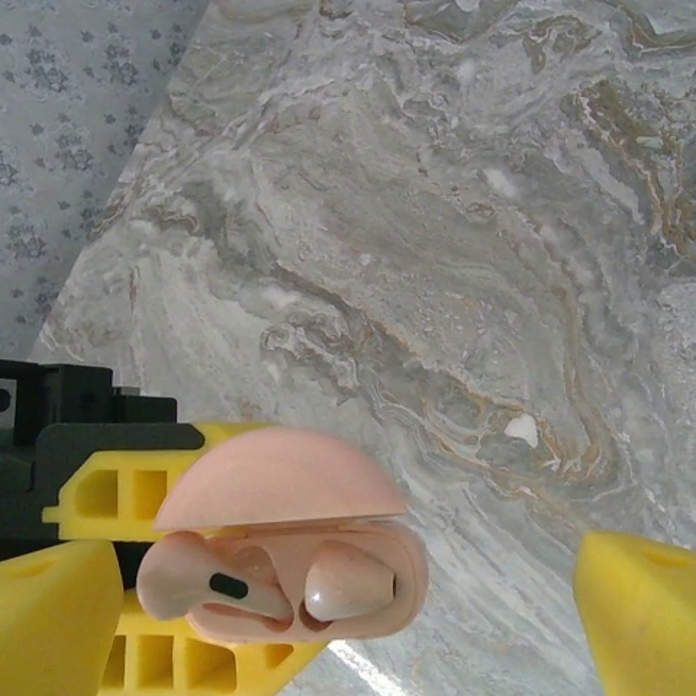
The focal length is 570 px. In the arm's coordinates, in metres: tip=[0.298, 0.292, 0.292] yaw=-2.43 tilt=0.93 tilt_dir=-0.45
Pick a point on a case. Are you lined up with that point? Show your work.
Case: at (412, 580)
Where the gripper would land if it went straight down: (368, 563)
Error right in the image ≈ 0.004 m
Error up in the image ≈ -0.003 m
Image right, in the arm's axes = (cos(yaw), sin(yaw)) = (cos(-2.43), sin(-2.43)) = (-0.757, -0.653)
Image up, in the arm's axes = (-sin(yaw), cos(yaw)) = (0.653, -0.757)
Move = error right * image right + error up * image up = 0.004 * (-0.757, -0.653) + (-0.003) * (0.653, -0.757) = (-0.005, 0.000) m
Goal = tip + move = (0.298, 0.292) + (-0.005, 0.000) = (0.293, 0.292) m
Distance to move = sqrt((-0.005)^2 + 0.000^2) = 0.005 m
Lined up (within 0.02 m)? 0.005 < 0.02, so yes
